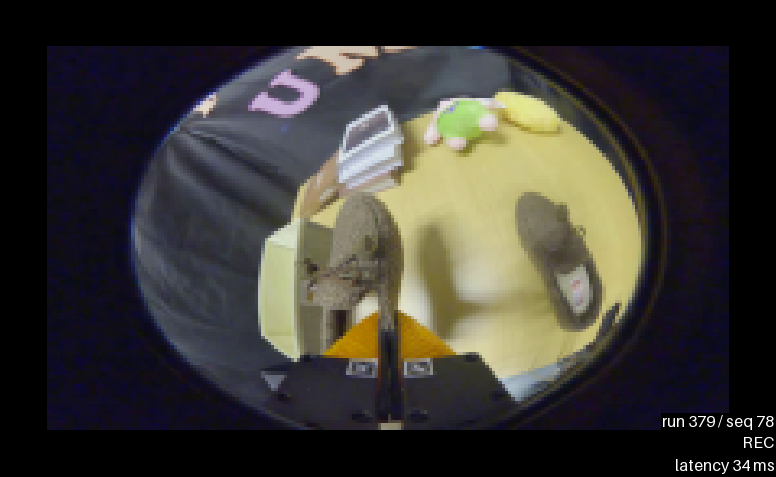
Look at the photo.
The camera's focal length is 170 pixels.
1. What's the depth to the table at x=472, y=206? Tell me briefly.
0.287 meters, roughly.
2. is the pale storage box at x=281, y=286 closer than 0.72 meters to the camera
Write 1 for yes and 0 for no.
1
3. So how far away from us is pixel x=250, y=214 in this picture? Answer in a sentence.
It's about 0.672 meters away.
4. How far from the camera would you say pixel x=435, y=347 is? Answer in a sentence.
I'd say 0.084 meters.
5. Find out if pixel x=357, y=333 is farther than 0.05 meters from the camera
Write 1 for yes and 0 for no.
1
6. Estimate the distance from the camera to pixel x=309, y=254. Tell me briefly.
Maybe 0.253 meters.
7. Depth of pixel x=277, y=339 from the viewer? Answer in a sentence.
Its depth is about 0.269 meters.
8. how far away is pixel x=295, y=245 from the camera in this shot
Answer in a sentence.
It's 0.239 meters away.
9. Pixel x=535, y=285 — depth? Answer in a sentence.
That's 0.189 meters.
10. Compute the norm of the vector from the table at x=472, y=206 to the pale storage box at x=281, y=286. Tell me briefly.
Approximately 0.471 meters.
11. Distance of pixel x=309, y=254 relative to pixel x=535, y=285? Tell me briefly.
Roughly 0.352 meters in a straight line.
